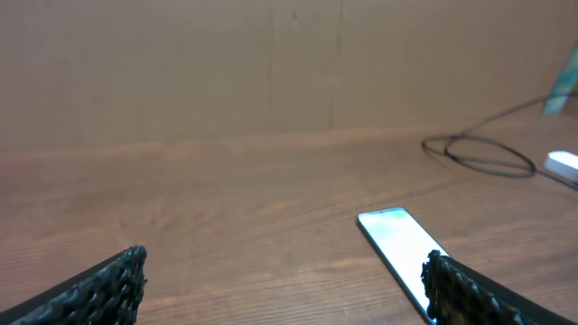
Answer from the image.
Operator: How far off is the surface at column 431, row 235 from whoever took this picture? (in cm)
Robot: 36.4
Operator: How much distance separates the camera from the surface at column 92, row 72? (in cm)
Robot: 49.7
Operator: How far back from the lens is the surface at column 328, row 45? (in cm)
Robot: 59.5
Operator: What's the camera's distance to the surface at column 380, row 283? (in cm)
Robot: 30.3
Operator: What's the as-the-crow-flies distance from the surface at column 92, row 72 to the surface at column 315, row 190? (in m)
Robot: 0.428
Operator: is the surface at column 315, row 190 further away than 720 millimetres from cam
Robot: Nope
